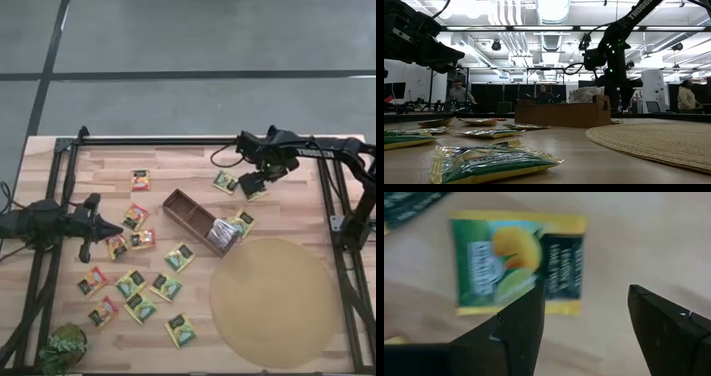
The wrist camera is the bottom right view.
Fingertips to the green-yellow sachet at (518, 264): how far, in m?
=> Right now, the green-yellow sachet at (518, 264) is 0.049 meters from the gripper tips.
